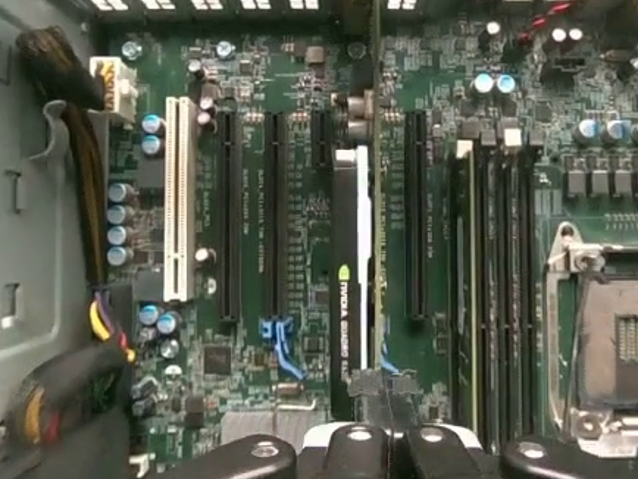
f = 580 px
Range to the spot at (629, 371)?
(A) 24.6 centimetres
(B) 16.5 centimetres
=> A
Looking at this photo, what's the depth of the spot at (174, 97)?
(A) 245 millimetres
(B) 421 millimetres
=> A
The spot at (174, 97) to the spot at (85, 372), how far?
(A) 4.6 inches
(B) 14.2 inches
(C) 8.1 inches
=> A
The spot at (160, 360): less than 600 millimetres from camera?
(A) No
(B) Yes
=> B
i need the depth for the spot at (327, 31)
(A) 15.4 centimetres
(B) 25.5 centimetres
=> B
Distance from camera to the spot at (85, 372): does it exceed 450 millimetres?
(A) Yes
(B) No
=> B
